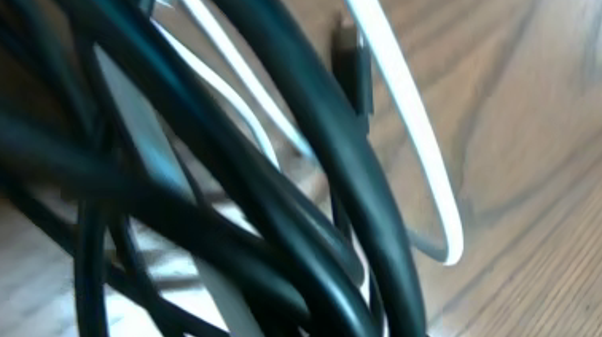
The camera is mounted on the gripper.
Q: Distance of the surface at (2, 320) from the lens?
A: I'd estimate 0.131 m.
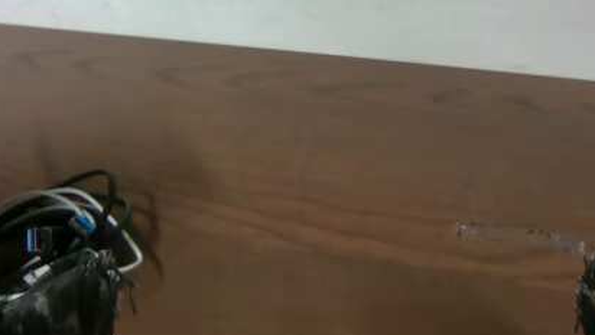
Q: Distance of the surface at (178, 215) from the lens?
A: I'd estimate 0.362 m.
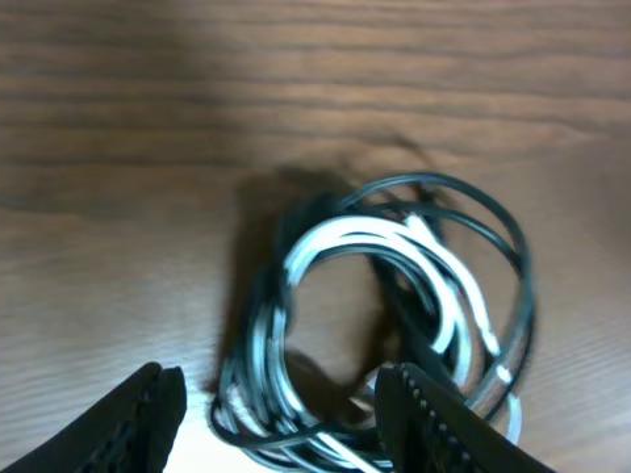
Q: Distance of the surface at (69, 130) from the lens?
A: I'd estimate 0.156 m.
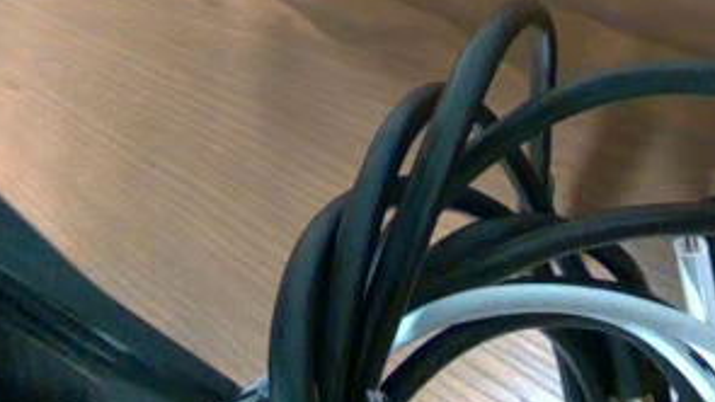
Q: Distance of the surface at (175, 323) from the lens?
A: I'd estimate 0.325 m.
